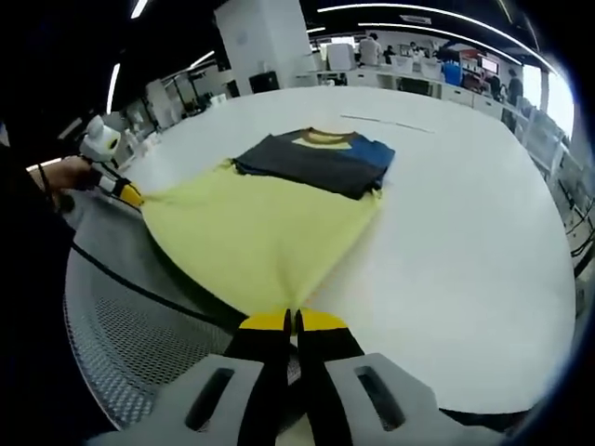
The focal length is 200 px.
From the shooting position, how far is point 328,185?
29.0 centimetres

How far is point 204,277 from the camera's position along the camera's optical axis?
0.195m

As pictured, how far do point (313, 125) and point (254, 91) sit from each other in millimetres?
2642

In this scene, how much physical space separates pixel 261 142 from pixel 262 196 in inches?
9.54

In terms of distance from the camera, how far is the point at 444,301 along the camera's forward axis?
0.492 feet

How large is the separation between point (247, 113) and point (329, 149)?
0.634 m

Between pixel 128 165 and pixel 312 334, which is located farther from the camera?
pixel 128 165

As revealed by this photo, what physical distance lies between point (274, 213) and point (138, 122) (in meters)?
6.510

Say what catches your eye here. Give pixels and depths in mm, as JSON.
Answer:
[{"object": "T-shirt", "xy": [259, 232], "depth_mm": 241}]

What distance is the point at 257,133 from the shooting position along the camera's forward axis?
56.5 cm

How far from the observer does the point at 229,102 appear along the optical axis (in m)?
1.324

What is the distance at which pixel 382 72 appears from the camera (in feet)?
5.315

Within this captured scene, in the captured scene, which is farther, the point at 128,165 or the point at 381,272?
the point at 128,165

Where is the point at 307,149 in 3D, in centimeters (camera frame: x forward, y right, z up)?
(39.1, 2.8, 15.6)

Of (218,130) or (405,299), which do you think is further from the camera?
(218,130)

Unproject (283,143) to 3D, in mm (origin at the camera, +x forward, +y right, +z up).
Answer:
(440, -25, 190)

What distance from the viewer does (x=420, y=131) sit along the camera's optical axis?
15.95 inches

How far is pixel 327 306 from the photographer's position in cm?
18.5
